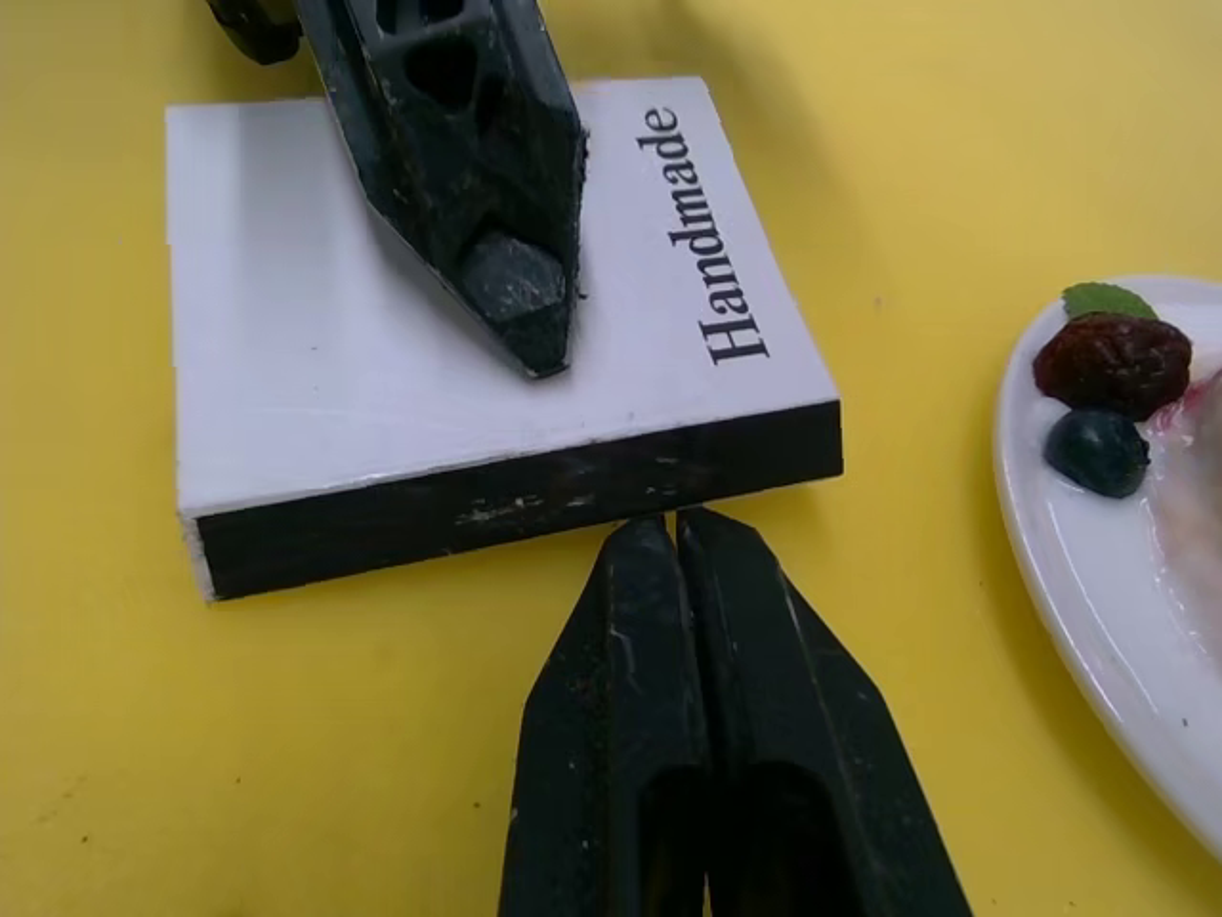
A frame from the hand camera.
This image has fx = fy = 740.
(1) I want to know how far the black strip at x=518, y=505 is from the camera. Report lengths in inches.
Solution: Somewhere near 3.7 inches.
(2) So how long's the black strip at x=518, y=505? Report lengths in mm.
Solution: I'd guess 84 millimetres.
